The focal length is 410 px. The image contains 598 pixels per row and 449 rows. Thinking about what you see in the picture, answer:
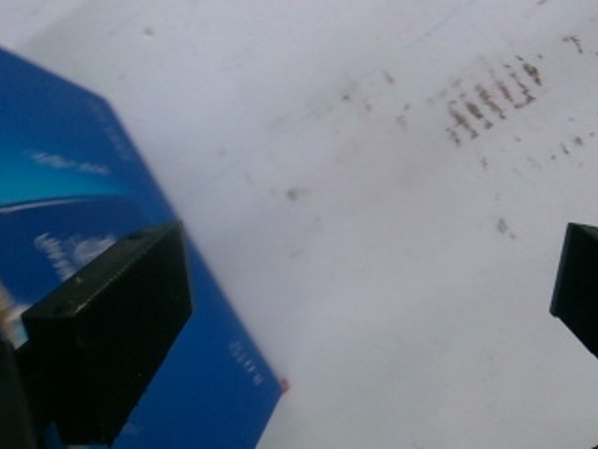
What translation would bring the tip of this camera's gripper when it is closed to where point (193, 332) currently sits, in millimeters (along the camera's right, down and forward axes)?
(-76, 52, 115)

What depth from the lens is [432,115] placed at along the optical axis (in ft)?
0.88

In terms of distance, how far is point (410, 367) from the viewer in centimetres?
27.7

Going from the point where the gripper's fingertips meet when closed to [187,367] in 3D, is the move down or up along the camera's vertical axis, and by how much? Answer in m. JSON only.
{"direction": "down", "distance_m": 0.063}

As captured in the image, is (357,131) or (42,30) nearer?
(357,131)

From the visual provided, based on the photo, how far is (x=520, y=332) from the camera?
0.872 ft

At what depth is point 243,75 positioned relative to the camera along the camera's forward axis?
28.7cm

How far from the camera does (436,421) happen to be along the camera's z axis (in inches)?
10.88

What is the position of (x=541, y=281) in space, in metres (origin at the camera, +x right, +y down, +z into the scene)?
(0.164, 0.039, 0.262)

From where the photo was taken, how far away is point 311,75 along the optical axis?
28.0 cm

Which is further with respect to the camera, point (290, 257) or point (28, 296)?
point (290, 257)

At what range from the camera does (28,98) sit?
8.39 inches

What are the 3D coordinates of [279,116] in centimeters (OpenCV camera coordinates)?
(-1.3, -7.5, 28.4)

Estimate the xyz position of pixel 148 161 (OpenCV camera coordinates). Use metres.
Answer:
(-0.107, -0.045, 0.299)

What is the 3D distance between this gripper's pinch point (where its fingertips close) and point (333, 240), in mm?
169

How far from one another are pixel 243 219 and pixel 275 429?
15.2 centimetres

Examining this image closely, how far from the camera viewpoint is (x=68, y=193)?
7.71 inches

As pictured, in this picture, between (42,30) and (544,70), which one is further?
(42,30)

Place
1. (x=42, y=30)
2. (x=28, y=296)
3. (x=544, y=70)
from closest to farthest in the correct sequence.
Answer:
(x=28, y=296)
(x=544, y=70)
(x=42, y=30)

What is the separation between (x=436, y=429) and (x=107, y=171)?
0.27 metres

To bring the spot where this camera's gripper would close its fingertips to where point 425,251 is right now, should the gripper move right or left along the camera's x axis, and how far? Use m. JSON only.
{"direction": "right", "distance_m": 0.068}

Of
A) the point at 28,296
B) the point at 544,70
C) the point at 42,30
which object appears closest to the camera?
the point at 28,296

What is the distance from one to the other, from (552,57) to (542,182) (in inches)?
3.28

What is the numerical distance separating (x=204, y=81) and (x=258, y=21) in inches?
2.21

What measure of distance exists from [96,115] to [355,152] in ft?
0.56

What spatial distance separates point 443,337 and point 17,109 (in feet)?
0.91

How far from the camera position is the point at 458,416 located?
27.4 cm
